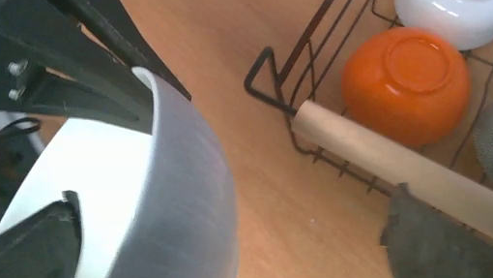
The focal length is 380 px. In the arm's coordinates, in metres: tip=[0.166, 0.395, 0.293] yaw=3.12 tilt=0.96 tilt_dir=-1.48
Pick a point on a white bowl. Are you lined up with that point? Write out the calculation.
White bowl: pixel (166, 225)
Spot straight below the gripper: (244, 233)
Offset right in the picture ≈ -0.014 m
Offset up in the picture ≈ -0.002 m
Picture right, in the arm's axes = (cos(yaw), sin(yaw)) = (cos(3.12), sin(3.12)) = (-1.000, 0.022)
Picture up, in the arm's axes = (-sin(yaw), cos(yaw)) = (-0.022, -1.000)
Move = offset right × picture right + offset up × picture up = -0.014 × (-1.000, 0.022) + (-0.002) × (-0.022, -1.000) = (0.014, 0.002) m
Goal = tip + move = (0.166, 0.395) + (0.014, 0.002) = (0.180, 0.397) m
Distance to move = √(0.014² + 0.002²) = 0.014 m
Lined up (within 0.02 m)? 0.014 < 0.02, so yes
